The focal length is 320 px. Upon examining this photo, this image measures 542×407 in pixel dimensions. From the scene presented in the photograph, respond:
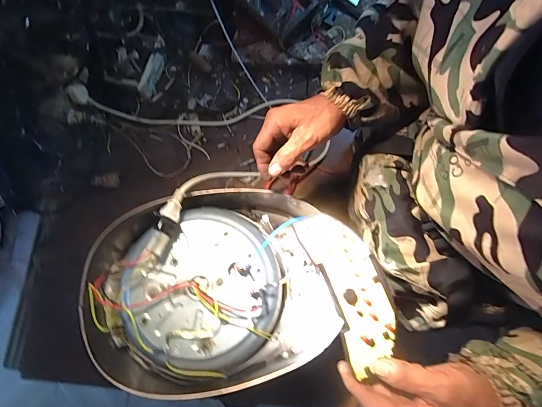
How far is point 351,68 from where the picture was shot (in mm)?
360

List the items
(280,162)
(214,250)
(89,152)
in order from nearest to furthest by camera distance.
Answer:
(280,162)
(214,250)
(89,152)

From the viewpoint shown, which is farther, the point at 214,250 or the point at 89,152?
the point at 89,152

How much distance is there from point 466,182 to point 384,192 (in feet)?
0.48

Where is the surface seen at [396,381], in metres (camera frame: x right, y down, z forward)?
(0.118, 0.167, 0.304)

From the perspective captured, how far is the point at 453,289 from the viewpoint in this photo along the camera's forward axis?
0.37 meters

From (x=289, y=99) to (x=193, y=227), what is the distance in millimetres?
362

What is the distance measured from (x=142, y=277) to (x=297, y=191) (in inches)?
12.46

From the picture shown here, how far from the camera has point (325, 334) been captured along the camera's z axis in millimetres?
497

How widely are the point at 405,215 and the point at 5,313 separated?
164.5 centimetres

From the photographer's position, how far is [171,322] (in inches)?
15.81

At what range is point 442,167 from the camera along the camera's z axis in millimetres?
296

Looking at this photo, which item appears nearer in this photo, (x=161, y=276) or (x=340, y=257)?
(x=340, y=257)

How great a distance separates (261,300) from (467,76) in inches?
12.61

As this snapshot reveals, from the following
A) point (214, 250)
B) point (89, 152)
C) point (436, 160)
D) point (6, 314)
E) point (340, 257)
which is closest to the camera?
point (436, 160)

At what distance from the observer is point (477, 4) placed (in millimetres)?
260

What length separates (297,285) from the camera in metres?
0.56

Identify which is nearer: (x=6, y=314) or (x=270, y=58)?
(x=270, y=58)

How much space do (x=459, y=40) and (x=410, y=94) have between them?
5.65 inches

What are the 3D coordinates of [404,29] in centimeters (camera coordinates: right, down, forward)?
(15.2, -19.8, 36.9)

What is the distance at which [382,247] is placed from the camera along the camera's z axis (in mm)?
431

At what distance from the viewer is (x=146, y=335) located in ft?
1.30

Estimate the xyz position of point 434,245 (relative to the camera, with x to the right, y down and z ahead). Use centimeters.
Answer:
(20.1, 5.2, 39.8)
